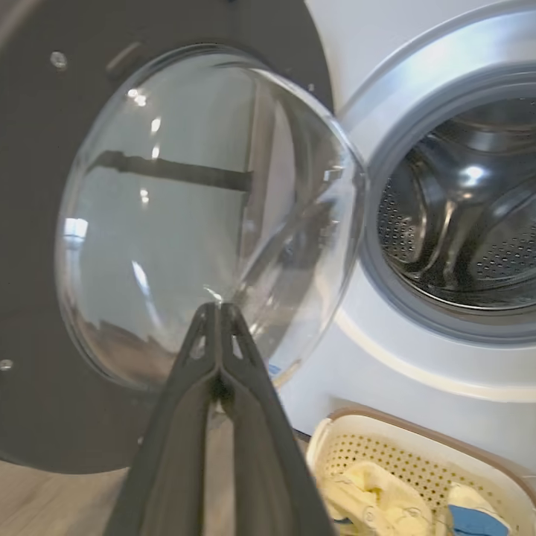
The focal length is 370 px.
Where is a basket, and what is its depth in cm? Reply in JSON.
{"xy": [361, 434], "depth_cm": 58.9}
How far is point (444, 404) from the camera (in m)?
0.532
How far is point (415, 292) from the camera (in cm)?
52.2
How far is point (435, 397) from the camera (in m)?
0.534
